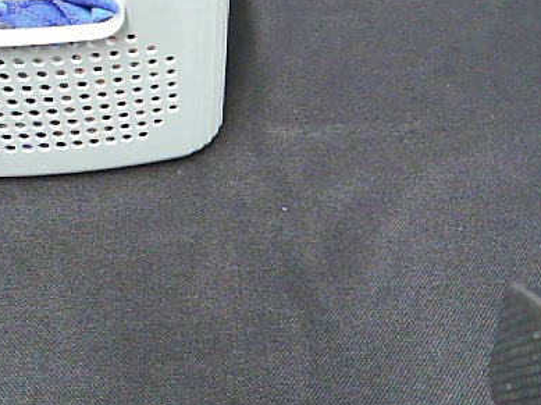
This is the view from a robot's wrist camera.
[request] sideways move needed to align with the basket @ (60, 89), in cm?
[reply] left 9.0 cm
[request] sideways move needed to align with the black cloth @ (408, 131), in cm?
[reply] right 13.3 cm
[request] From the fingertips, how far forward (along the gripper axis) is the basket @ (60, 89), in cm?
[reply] 28.2 cm
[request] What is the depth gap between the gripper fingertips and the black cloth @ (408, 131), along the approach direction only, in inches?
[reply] 13.7 in
